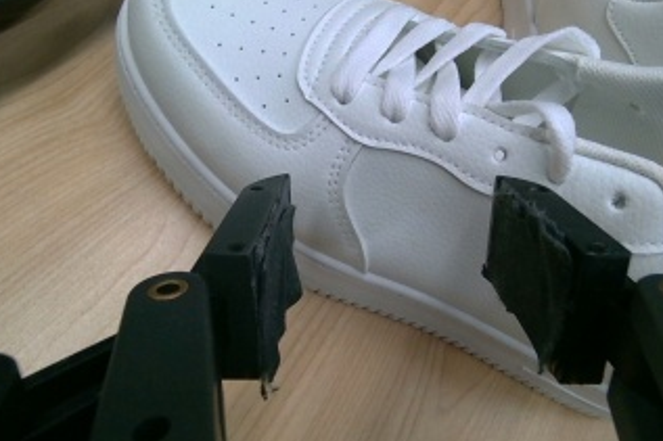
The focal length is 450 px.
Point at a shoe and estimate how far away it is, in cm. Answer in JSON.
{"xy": [289, 78], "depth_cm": 14.5}
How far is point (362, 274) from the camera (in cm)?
15.6
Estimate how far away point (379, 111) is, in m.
0.137
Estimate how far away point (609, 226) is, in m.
0.107
